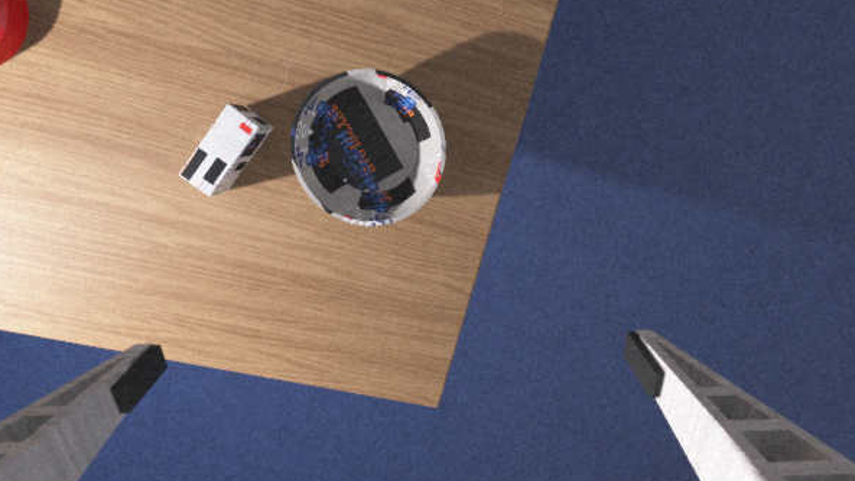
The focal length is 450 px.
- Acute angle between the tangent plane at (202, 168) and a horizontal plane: 0 deg
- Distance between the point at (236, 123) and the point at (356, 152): 8.5 centimeters
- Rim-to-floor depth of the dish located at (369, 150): 4.1 centimeters
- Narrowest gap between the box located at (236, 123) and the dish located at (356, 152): 2.4 centimeters
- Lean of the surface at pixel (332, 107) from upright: 26 deg
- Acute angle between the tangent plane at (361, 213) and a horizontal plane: 72 deg
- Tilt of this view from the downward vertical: 14 deg
